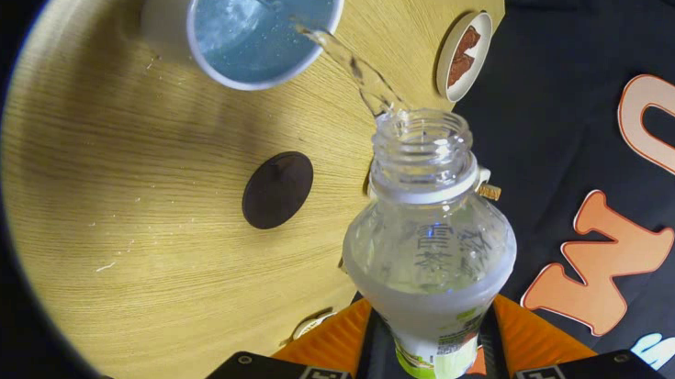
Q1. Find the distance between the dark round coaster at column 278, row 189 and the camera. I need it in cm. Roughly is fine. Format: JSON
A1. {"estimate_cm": 35}

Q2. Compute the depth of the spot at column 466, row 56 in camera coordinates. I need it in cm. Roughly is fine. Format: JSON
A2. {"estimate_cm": 50}

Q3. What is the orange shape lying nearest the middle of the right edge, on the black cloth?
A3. It is a cutout of the letter M.

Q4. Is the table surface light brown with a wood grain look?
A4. Yes, the table surface is light brown with a wood grain look.

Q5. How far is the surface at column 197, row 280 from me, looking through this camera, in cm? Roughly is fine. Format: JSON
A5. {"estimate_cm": 30}

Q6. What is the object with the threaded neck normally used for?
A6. Holding drinks

